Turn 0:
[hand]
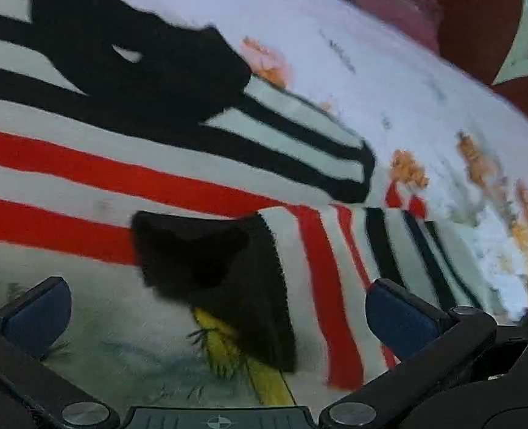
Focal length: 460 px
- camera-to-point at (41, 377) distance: 7.0 centimeters
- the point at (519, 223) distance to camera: 55.3 centimeters
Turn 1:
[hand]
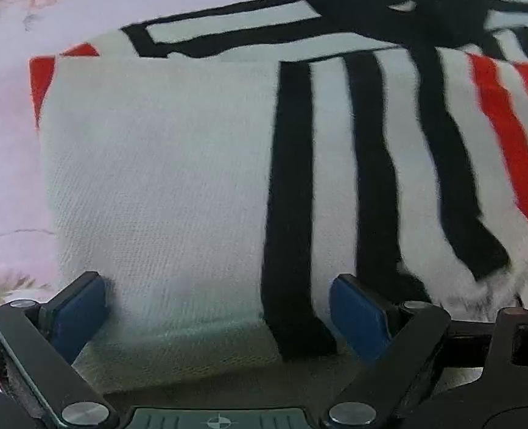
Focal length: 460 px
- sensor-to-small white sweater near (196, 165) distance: 19.2 centimeters
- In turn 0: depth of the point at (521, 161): 70.7 centimeters
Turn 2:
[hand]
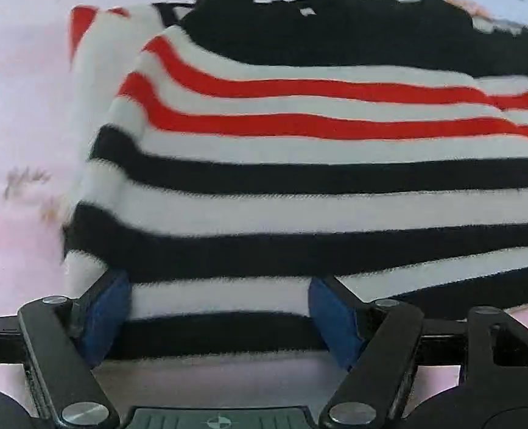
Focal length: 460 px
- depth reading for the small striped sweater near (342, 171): 20.3 centimeters
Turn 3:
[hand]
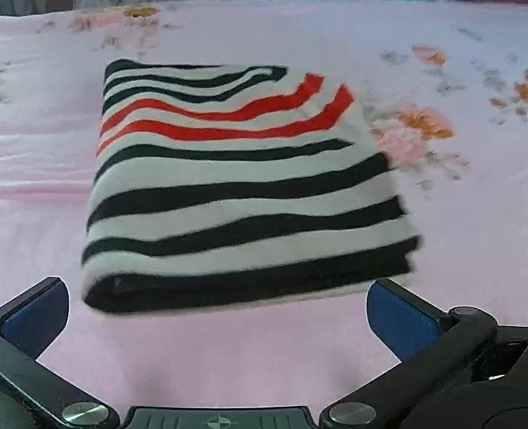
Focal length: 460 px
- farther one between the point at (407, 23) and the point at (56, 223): The point at (407, 23)
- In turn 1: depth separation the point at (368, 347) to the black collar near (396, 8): 16.9 centimeters
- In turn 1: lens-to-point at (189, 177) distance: 18.8 centimeters
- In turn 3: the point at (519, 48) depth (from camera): 60.7 centimeters
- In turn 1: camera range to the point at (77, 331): 11.4 centimeters
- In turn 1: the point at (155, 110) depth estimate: 21.1 centimeters
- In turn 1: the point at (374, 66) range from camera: 22.5 centimeters
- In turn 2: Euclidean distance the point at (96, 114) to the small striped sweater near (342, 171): 12.1 centimeters
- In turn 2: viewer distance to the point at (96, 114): 21.1 centimeters
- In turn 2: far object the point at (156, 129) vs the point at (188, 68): The point at (188, 68)
